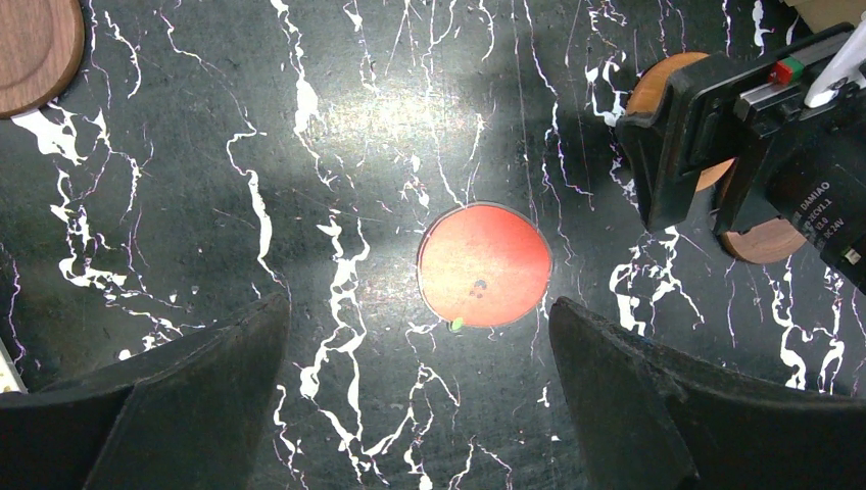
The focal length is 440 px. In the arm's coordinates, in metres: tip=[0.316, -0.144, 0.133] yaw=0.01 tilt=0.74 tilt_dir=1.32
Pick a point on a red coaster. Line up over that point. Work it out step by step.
Red coaster: at (484, 266)
Going straight down, the gripper lands at: (374, 247)
Error right in the picture ≈ 0.069 m
Error up in the picture ≈ -0.015 m
Picture right, in the arm's axes = (cos(yaw), sin(yaw)) = (cos(0.01), sin(0.01)) = (1.000, 0.010)
Picture up, in the arm's axes = (-sin(yaw), cos(yaw)) = (-0.010, 1.000)
Move = error right × picture right + error up × picture up = 0.069 × (1.000, 0.010) + (-0.015) × (-0.010, 1.000) = (0.069, -0.014) m
Target = tip + move = (0.316, -0.144) + (0.069, -0.014) = (0.385, -0.158) m
Distance to move = √(0.069² + (-0.014)²) = 0.070 m
Lined up before the move (within 0.02 m)? 0.070 ≥ 0.02, so no
